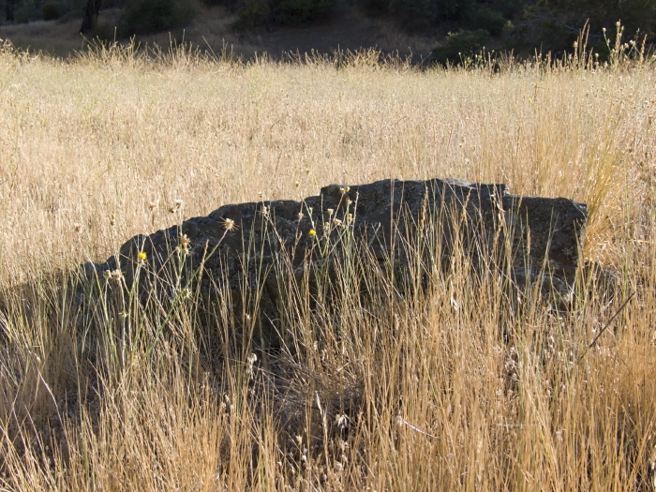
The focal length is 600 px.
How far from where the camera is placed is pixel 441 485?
130 cm

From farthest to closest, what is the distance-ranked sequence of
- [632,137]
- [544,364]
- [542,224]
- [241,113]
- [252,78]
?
[252,78] → [241,113] → [632,137] → [542,224] → [544,364]

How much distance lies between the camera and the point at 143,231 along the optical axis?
9.91 feet

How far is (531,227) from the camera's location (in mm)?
2268

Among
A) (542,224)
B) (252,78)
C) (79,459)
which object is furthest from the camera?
(252,78)

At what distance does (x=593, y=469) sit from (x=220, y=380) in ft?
4.06

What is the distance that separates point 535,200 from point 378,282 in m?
0.73

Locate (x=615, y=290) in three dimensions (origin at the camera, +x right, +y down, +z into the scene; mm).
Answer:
(958, 147, 1984)

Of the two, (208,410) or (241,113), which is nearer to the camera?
(208,410)

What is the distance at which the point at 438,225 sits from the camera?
200 centimetres

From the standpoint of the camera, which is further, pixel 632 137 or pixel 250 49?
pixel 250 49

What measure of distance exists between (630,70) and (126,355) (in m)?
6.16

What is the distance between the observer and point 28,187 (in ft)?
12.7

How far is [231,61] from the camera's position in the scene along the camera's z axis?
10555 millimetres

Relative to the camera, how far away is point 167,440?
1.41 metres

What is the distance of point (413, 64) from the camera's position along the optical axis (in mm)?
17109

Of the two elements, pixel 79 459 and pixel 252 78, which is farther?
pixel 252 78

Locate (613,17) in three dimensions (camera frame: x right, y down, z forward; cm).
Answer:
(570, -457, 1189)

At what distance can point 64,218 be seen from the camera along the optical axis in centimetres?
318

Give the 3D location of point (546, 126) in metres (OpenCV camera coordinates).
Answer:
(1.32, -0.72, 3.58)

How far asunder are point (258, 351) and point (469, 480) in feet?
3.69

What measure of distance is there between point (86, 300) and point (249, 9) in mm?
21072

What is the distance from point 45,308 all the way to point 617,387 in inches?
74.7
